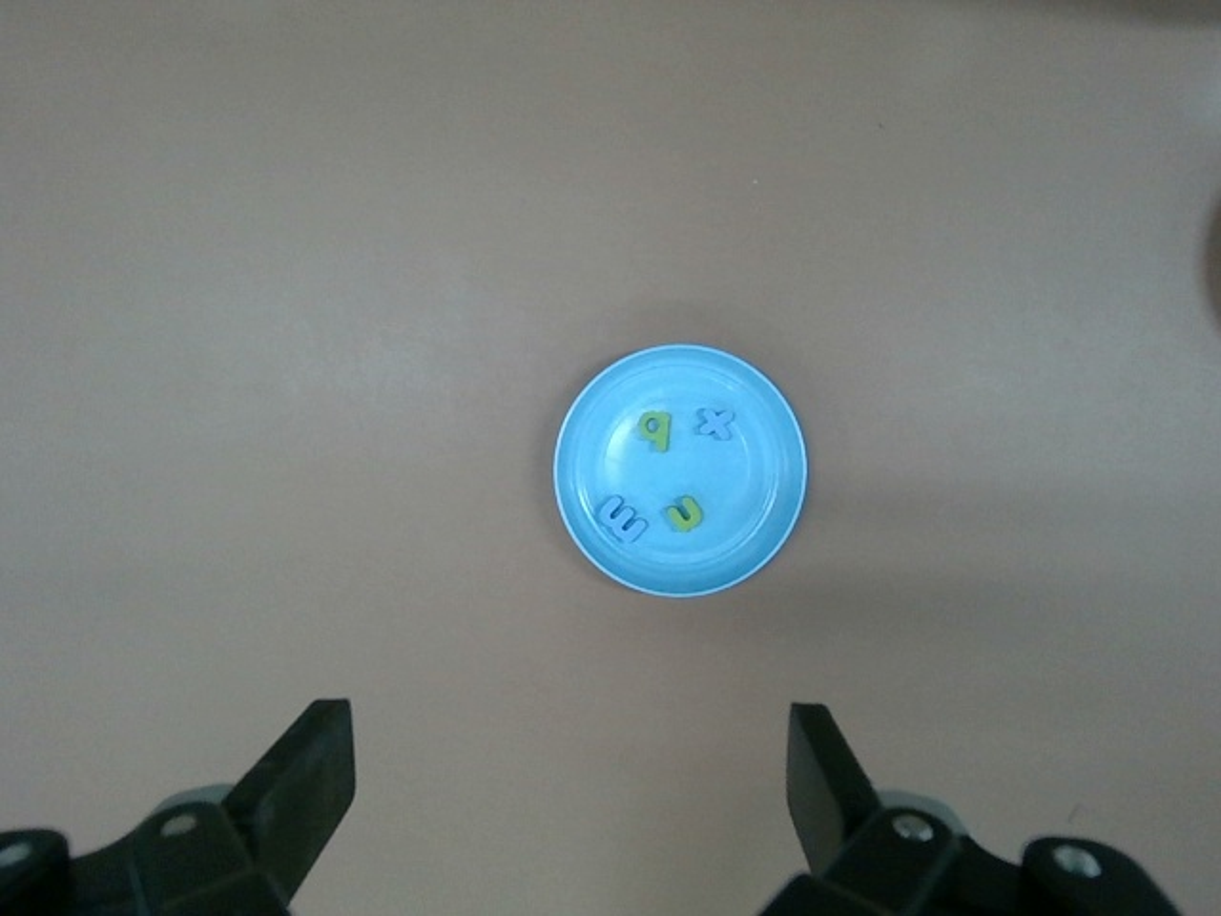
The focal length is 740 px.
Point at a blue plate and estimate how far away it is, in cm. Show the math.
Pixel: (680, 449)
Opposite edges: (554, 471), (806, 471)
Size in pixels = 806 - 554 = 252 px
Actual size ≈ 20.0 cm
Depth = focal length * actual size / size in pixels = 740 * 20.0 / 252 = 58.7 cm
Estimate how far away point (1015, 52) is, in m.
0.59
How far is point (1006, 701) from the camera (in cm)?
62.5
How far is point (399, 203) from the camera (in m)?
0.59
